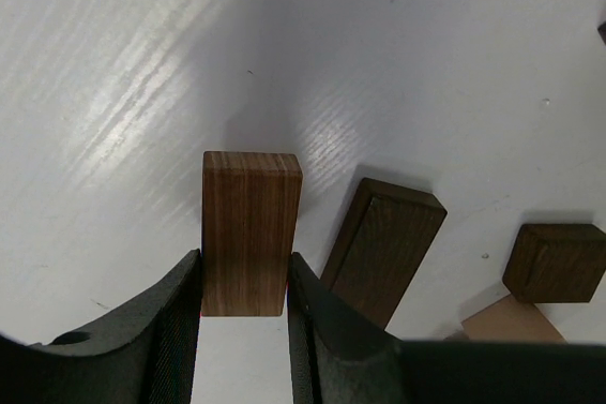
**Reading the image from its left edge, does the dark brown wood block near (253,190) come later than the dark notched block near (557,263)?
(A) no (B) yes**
A

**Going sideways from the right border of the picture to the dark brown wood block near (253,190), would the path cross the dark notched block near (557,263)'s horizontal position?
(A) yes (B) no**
A

